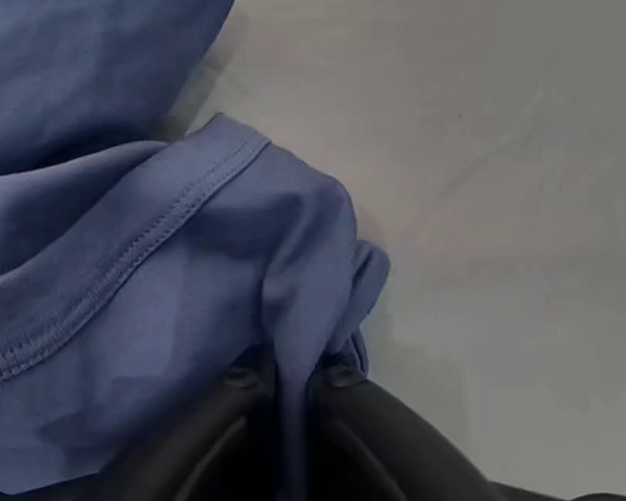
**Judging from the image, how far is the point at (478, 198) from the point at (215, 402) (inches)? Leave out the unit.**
4.4

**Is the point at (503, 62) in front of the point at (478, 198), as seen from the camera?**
no

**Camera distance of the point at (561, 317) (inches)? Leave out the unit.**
5.7

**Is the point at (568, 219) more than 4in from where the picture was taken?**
yes

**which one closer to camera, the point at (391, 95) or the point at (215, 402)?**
point at (215, 402)

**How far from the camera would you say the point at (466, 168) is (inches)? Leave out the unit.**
5.9

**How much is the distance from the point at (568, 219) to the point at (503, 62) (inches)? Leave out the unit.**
3.0

